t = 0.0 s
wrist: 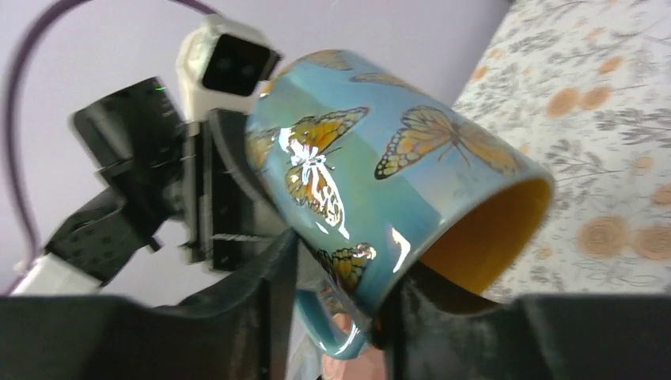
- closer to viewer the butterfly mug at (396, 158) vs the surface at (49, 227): butterfly mug at (396, 158)
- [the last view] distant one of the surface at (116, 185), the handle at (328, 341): surface at (116, 185)
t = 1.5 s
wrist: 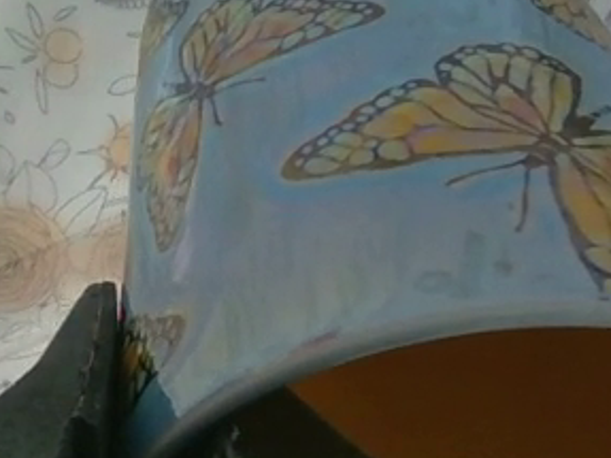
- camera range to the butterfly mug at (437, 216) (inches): 4
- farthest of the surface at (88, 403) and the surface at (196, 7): surface at (196, 7)
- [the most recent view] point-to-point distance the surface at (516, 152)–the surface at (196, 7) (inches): 2
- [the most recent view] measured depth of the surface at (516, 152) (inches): 4
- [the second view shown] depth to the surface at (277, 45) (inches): 5
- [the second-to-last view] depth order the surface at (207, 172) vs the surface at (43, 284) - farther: surface at (43, 284)
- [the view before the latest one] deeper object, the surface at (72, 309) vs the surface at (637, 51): surface at (637, 51)
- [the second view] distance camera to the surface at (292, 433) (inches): 3
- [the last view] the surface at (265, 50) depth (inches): 5
